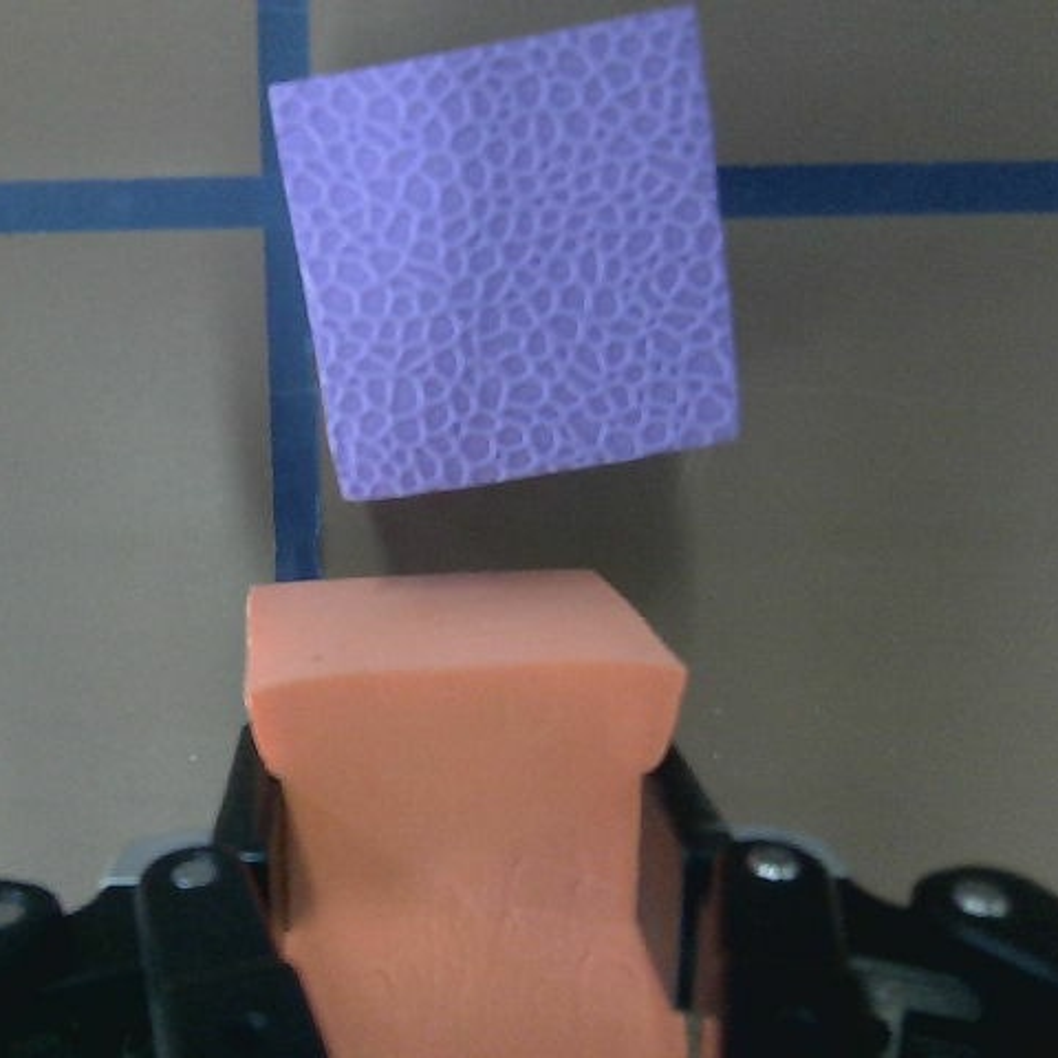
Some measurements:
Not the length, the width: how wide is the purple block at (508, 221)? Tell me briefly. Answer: Somewhere near 5.7 centimeters.
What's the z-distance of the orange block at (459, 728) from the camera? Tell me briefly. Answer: About 13.5 centimeters from the camera.
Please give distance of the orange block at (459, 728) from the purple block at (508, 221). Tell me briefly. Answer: 6.8 centimeters or so.
